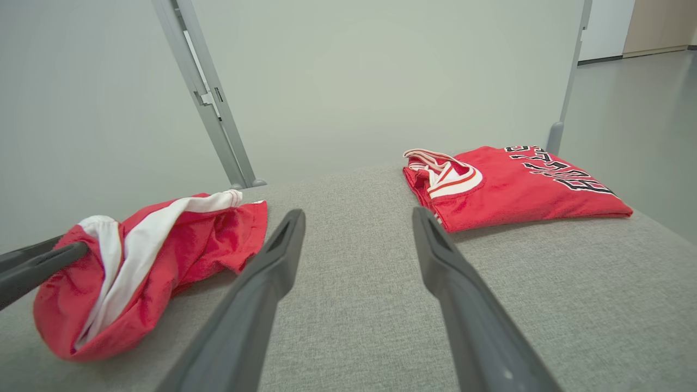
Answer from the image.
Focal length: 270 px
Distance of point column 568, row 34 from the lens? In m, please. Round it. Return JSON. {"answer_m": 0.69}
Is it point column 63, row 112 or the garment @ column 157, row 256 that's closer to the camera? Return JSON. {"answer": "garment @ column 157, row 256"}
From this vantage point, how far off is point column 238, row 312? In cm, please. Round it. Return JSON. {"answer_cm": 6}
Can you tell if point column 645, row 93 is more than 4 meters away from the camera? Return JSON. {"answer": false}
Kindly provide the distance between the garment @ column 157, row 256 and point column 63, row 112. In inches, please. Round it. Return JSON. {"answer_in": 29}
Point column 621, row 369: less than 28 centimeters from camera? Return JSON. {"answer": true}
